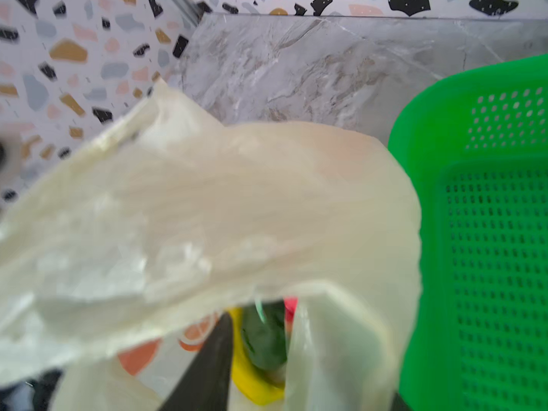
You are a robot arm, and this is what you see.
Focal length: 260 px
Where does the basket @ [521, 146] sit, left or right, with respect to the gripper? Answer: right
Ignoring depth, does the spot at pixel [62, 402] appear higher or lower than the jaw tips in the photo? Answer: lower
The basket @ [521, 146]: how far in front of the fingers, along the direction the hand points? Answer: about 0.164m
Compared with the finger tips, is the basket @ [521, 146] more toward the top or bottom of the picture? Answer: top
